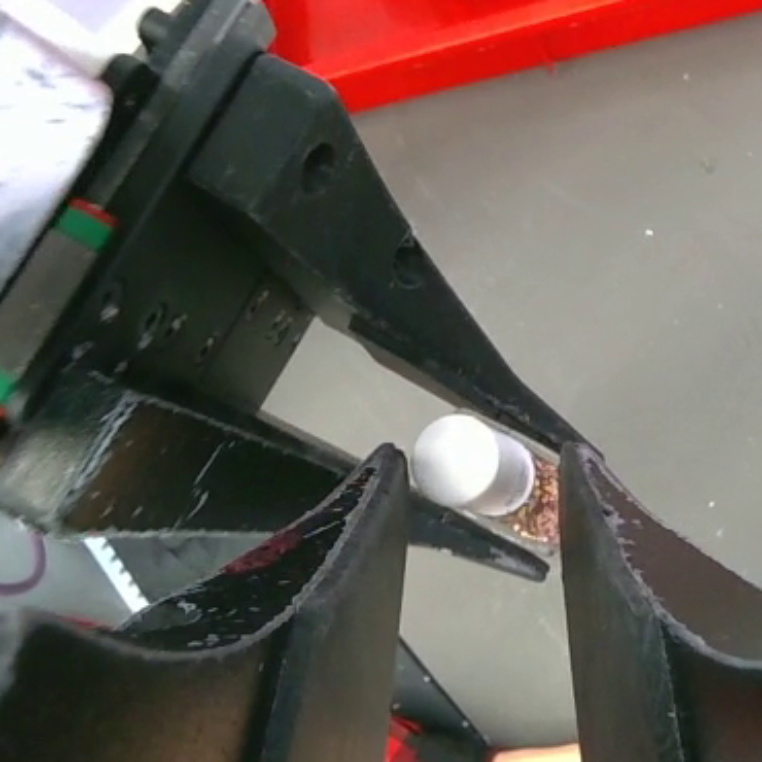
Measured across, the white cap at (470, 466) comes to 0.014 m.
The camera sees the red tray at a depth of 0.581 m.
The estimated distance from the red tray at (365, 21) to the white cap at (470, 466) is 0.523 m.
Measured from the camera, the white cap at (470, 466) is 0.134 m away.
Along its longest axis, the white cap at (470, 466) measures 0.022 m.
